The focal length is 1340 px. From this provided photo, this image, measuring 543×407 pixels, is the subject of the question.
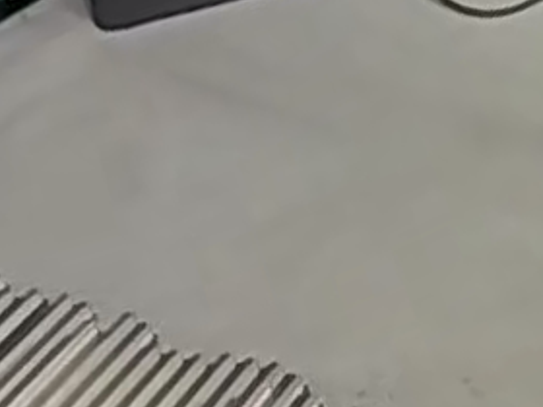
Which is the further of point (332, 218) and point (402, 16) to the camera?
point (402, 16)

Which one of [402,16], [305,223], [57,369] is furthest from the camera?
[402,16]

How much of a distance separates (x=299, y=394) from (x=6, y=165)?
17.9 cm

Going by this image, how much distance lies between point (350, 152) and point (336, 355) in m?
0.119

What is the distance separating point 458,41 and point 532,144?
3.07 inches

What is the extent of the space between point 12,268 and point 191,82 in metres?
0.129

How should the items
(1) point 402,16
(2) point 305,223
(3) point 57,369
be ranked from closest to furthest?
1. (3) point 57,369
2. (2) point 305,223
3. (1) point 402,16

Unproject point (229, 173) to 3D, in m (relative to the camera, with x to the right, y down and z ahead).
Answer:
(-0.016, -0.012, 0.516)

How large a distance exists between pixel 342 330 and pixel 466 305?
0.042 meters

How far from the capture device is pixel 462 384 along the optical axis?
400mm

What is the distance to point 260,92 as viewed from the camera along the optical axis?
0.550 metres

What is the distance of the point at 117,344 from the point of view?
431 millimetres

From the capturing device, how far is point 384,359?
0.415 meters

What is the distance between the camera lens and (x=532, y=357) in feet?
1.338

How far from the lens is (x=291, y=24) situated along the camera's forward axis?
583 millimetres

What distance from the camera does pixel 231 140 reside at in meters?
0.531

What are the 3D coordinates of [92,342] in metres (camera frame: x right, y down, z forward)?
(-0.057, 0.044, 0.433)

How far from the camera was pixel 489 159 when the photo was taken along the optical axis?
495 mm

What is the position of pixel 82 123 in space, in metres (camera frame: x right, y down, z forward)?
(-0.075, -0.032, 0.539)

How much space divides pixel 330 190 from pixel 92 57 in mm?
131

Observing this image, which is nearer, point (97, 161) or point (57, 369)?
point (57, 369)

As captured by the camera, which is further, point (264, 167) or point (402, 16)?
point (402, 16)

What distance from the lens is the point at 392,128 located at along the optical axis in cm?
51.9
